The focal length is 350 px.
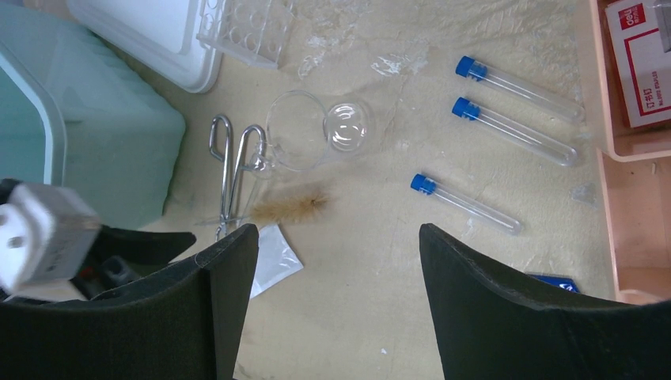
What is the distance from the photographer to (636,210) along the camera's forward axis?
20.1 cm

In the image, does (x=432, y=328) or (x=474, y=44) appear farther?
(x=432, y=328)

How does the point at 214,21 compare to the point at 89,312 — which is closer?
the point at 89,312

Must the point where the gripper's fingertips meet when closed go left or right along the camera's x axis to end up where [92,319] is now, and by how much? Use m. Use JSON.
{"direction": "left", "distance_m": 0.036}

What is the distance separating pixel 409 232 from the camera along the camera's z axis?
0.292m

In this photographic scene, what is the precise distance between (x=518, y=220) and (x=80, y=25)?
1.883 ft

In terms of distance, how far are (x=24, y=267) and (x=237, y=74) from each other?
249 mm

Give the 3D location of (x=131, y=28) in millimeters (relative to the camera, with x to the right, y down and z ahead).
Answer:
(-246, -196, 398)

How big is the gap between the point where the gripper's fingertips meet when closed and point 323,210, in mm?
185

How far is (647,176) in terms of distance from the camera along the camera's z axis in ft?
0.643

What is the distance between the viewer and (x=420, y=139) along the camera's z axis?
27.1 cm

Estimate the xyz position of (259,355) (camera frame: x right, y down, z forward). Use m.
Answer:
(-0.105, 0.201, 0.432)

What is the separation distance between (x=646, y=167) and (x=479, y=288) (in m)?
0.183

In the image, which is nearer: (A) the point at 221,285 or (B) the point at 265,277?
(A) the point at 221,285

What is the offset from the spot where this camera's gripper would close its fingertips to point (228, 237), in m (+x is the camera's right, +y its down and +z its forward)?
(-0.040, 0.000, -0.024)

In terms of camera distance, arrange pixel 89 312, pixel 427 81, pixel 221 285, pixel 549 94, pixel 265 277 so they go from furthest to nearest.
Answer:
pixel 265 277, pixel 427 81, pixel 549 94, pixel 221 285, pixel 89 312

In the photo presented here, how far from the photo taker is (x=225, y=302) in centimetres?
10.7

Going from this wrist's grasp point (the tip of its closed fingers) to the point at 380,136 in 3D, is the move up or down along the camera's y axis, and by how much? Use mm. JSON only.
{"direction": "up", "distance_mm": 65}

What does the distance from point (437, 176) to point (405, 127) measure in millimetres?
47

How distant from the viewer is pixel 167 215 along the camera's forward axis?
18.47 inches

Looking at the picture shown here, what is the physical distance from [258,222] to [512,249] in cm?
25.4

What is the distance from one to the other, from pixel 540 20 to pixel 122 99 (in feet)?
1.208

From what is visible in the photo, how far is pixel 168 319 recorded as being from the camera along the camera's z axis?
0.239 ft

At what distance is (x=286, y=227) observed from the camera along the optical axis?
36.3cm

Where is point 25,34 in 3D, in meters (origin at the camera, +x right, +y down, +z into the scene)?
(-0.325, -0.166, 0.350)

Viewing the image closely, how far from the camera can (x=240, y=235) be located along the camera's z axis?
0.127m

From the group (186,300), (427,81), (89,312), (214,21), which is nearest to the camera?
(89,312)
